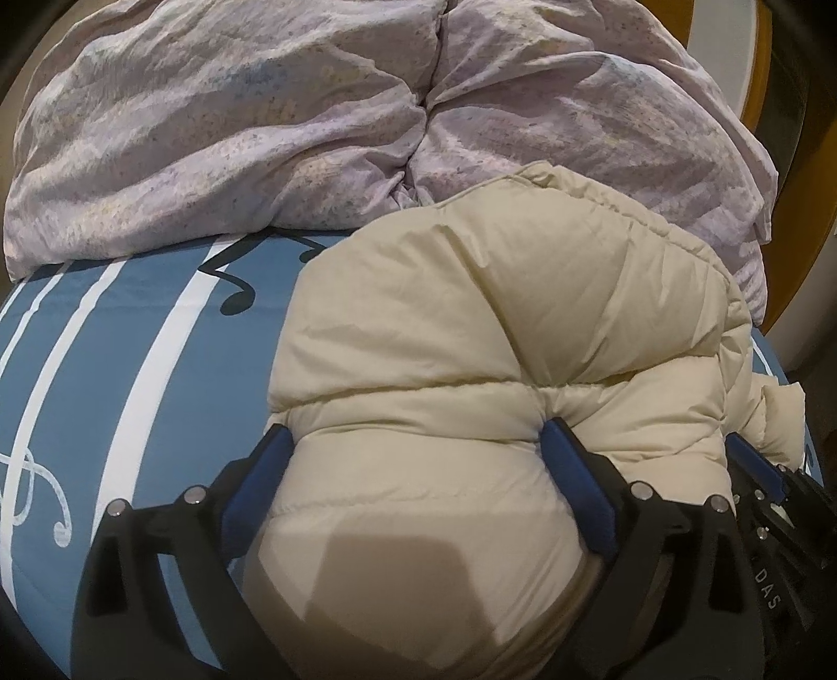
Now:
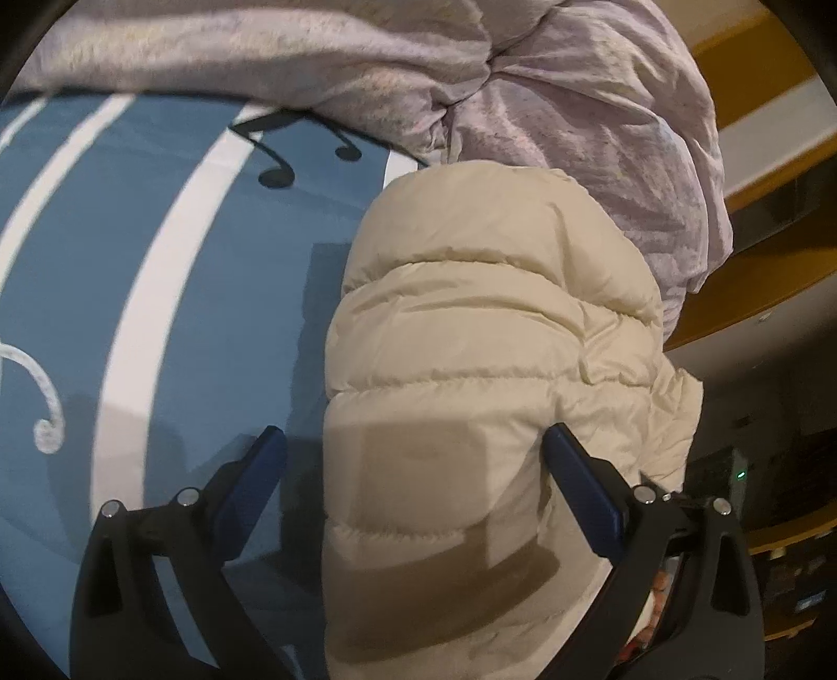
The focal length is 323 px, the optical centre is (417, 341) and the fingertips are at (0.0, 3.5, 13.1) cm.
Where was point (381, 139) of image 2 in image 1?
[345, 228]
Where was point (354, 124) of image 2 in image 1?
[313, 224]
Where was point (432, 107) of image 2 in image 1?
[386, 174]
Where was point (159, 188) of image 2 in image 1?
[140, 336]
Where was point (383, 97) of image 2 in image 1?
[320, 185]
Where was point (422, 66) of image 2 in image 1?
[343, 138]
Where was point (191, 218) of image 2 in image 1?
[162, 358]
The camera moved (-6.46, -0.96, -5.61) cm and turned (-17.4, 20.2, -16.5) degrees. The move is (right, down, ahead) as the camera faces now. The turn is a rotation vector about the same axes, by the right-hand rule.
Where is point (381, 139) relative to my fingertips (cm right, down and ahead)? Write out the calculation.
Same point in image 1: (345, 228)
Lens distortion: noticeable, but triangulation still works here
Without the rotation = (345, 228) rotated by (17.4, -20.2, 16.5) degrees = (249, 26)
Parallax in x = 249 - 381 = -132 px
Pixels from centre = 249 - 417 = -168 px
Depth = (focal length * move right - pixels from centre * move ahead) / parallax = (323 * (-6.46) - (-168) * (-5.61)) / (-132) = (-2086.58 - 942.48) / (-132) = -3029.06 / (-132) = 22.9 cm
Right of the camera ~ -3.0 cm
Down from the camera ~ -16.8 cm
From the fingertips = (right, down, depth) - fingertips = (-3.0, -16.8, 22.9) - (0.0, 3.5, 13.1) = (-3.0, -20.3, 9.8) cm
Between the fingers? no
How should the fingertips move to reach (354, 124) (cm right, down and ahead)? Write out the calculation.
Same point in image 1: (313, 224)
Lens distortion: noticeable, but triangulation still works here
Without the rotation = (313, 224) rotated by (17.4, -20.2, 16.5) degrees = (199, -8)
Parallax in x = 199 - 354 = -155 px
Pixels from centre = 199 - 417 = -218 px
Depth = (focal length * move right - pixels from centre * move ahead) / parallax = (323 * (-6.46) - (-218) * (-5.61)) / (-155) = (-2086.58 - 1222.98) / (-155) = -3309.56 / (-155) = 21.4 cm
Right of the camera ~ -5.0 cm
Down from the camera ~ -17.5 cm
From the fingertips = (right, down, depth) - fingertips = (-5.0, -17.5, 21.4) - (0.0, 3.5, 13.1) = (-5.0, -21.0, 8.3) cm
Between the fingers? no
